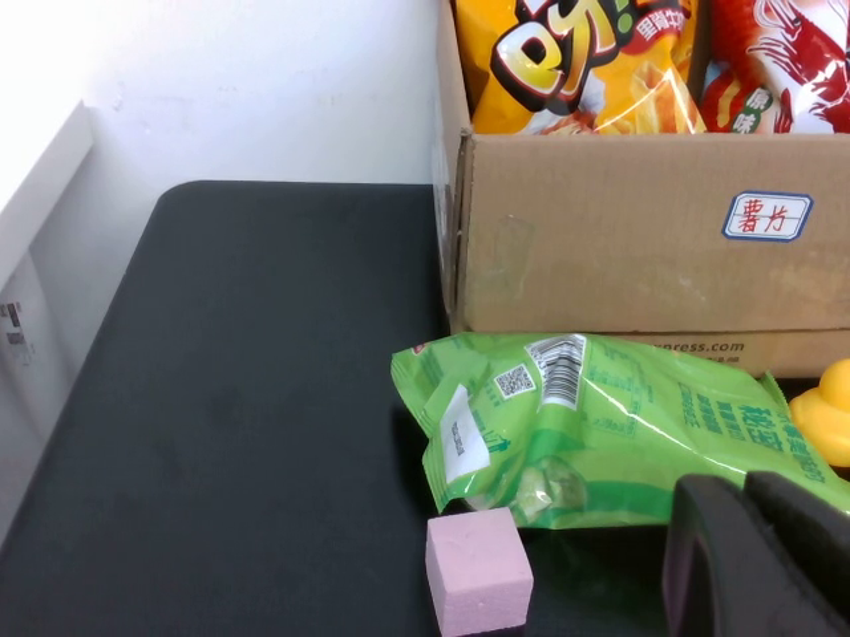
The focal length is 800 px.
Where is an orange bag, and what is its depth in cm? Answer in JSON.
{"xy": [550, 65], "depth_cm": 46.5}
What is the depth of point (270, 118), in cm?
60.6
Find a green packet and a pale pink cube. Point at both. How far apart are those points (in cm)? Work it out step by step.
Green packet: pixel (571, 430), depth ≈ 35.2 cm
Pale pink cube: pixel (476, 563), depth ≈ 32.8 cm
Offset across the image ≈ 6.7 cm
Depth offset = 35.2 − 32.8 = 2.4 cm
Straight-line distance = √(offset across the image² + depth offset²) = √(6.7² + 2.4²) = 7.1 cm
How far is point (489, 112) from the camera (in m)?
0.488
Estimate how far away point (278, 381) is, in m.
0.454
